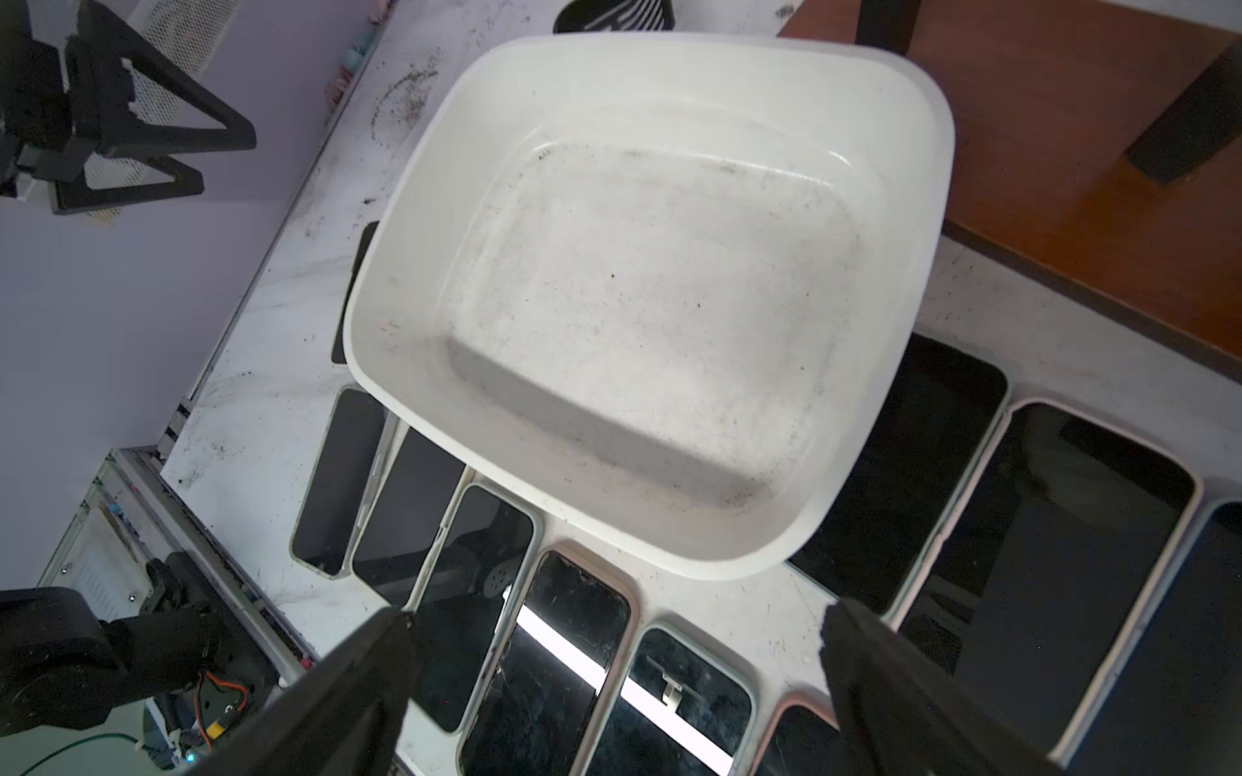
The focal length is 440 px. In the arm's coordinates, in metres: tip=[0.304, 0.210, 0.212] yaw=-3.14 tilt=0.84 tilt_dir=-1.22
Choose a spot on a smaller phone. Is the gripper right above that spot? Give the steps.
Smaller phone: at (532, 718)
Where the gripper would land: (705, 579)
Gap right in the picture ≈ -0.128 m
Gap up in the picture ≈ -0.089 m
Picture right, in the arm's axes = (cos(yaw), sin(yaw)) = (cos(-3.14), sin(-3.14)) = (-1.000, -0.002)
Picture up, in the arm's axes = (-sin(yaw), cos(yaw)) = (0.002, -1.000)
Move = gap right · picture right + gap up · picture up = -0.128 · (-1.000, -0.002) + (-0.089) · (0.002, -1.000) = (0.128, 0.089) m
New position = tip + move = (0.304, 0.210) + (0.128, 0.089) = (0.432, 0.299) m
Distance to move = √(0.128² + 0.089²) = 0.156 m
Lined up (within 0.02 m)? 0.156 ≥ 0.02, so no
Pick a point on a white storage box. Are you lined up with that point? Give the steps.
White storage box: at (649, 262)
Where the gripper would land: (705, 579)
Gap right in the picture ≈ -0.044 m
Gap up in the picture ≈ 0.203 m
Picture right, in the arm's axes = (cos(yaw), sin(yaw)) = (cos(-3.14), sin(-3.14)) = (-1.000, -0.002)
Picture up, in the arm's axes = (-sin(yaw), cos(yaw)) = (0.002, -1.000)
Move = gap right · picture right + gap up · picture up = -0.044 · (-1.000, -0.002) + 0.203 · (0.002, -1.000) = (0.044, -0.203) m
New position = tip + move = (0.304, 0.210) + (0.044, -0.203) = (0.348, 0.007) m
Distance to move = √(0.044² + (-0.203)²) = 0.208 m
Lined up (within 0.02 m)? 0.208 ≥ 0.02, so no
